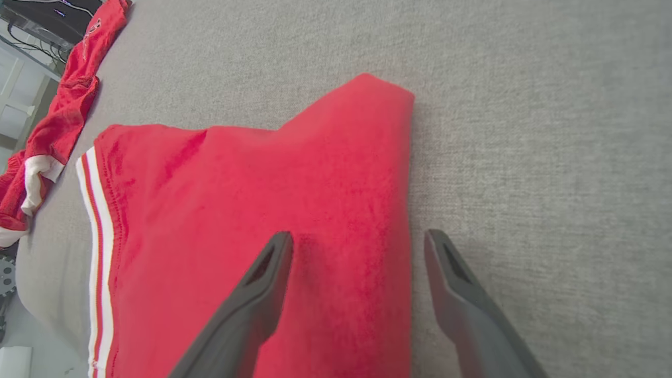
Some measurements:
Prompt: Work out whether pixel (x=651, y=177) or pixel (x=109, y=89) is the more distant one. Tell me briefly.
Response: Pixel (x=109, y=89).

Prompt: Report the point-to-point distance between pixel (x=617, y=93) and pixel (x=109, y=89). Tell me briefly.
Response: roughly 0.438 meters

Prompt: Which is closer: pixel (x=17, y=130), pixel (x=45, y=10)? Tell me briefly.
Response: Going with pixel (x=45, y=10).

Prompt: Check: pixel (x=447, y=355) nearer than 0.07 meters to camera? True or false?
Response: False

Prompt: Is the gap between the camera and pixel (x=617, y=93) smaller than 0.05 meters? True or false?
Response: False

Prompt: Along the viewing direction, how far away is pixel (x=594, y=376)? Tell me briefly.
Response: Around 0.077 meters.

